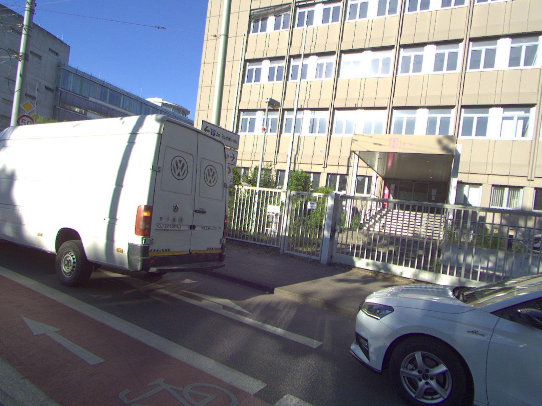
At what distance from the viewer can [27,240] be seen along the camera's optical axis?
18.9 feet

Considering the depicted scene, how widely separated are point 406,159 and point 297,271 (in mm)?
11584

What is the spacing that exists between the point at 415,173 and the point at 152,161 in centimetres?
2007

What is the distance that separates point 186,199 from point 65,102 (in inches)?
2709

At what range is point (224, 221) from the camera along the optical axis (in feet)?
19.4

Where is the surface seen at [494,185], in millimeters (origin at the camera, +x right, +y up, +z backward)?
(15263, 1162, -22561)

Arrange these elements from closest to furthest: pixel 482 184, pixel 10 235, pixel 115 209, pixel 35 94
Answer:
pixel 115 209, pixel 10 235, pixel 482 184, pixel 35 94

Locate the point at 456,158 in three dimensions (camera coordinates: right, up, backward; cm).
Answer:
(924, 213, -1649)

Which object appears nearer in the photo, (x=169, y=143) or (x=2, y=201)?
(x=169, y=143)

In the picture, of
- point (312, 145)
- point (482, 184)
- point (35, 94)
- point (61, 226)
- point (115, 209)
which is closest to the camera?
point (115, 209)

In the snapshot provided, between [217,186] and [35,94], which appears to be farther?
[35,94]

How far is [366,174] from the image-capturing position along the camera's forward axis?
86.3 ft

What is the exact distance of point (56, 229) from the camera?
5.29 metres

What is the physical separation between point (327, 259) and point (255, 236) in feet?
10.2

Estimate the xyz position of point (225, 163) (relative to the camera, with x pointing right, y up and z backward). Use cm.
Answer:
(-79, 67, -591)

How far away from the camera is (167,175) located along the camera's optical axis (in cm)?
477

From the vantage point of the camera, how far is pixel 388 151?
1611 centimetres

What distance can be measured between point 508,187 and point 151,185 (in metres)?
24.9

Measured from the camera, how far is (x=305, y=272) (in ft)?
26.9

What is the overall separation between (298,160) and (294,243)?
17589 mm

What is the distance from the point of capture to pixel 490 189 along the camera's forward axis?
22.4 meters

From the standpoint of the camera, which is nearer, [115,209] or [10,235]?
[115,209]

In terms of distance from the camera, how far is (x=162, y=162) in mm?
4687
